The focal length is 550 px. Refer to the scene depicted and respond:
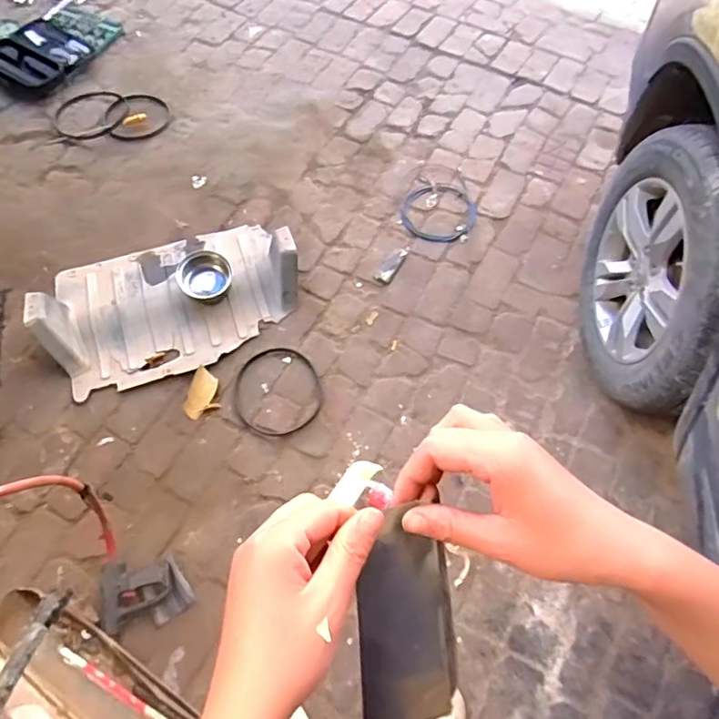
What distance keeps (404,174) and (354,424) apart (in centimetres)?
94.9

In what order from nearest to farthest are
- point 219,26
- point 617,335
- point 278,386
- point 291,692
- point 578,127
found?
point 291,692 → point 617,335 → point 278,386 → point 578,127 → point 219,26

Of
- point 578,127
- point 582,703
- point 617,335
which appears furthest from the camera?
point 578,127

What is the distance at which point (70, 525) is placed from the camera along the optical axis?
1428mm

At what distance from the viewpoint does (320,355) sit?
5.299 feet

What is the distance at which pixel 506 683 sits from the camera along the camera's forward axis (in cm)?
125.1

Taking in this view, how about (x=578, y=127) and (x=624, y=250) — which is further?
(x=578, y=127)

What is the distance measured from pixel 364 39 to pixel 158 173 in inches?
40.72

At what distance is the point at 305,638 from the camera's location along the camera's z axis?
269 mm

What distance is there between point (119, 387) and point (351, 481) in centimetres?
139.2

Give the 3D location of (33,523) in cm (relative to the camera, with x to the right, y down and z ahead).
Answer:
(-82.5, 41.5, 140.2)

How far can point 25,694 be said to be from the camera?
2.599 feet

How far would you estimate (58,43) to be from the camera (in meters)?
2.193

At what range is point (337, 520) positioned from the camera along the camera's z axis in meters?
0.313

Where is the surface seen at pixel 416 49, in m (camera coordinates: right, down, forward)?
(0.231, -1.257, 2.250)

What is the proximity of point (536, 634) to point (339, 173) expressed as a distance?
154.1 cm

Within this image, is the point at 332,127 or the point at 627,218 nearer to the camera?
the point at 627,218

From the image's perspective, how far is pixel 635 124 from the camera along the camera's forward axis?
4.698 ft

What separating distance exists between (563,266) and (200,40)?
1.720 meters

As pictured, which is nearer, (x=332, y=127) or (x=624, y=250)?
(x=624, y=250)

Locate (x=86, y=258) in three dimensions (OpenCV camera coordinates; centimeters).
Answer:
(-87.4, -32.4, 177.2)

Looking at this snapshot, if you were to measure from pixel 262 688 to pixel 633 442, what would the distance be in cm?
148.9

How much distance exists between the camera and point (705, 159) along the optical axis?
3.674 feet
